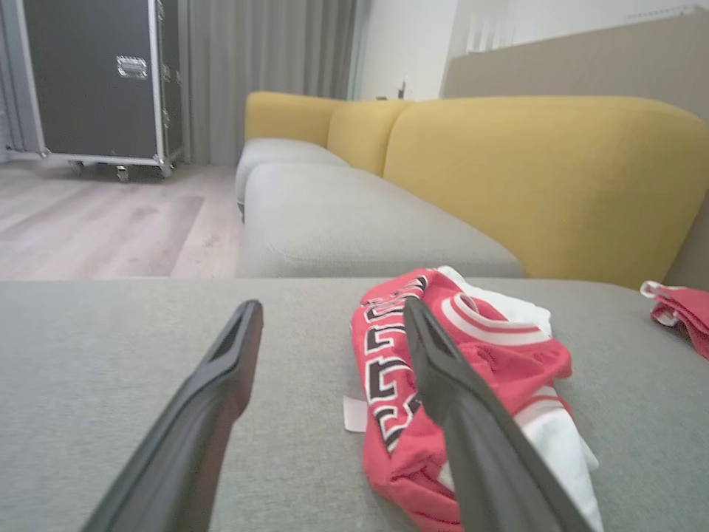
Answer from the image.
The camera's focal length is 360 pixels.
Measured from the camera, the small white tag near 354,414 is 242mm away.
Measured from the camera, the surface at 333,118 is 2624mm away.
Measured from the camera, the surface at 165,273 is 1229mm away.
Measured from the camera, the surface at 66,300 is 332mm away.
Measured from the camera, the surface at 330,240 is 692mm away.
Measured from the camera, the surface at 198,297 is 368mm away.
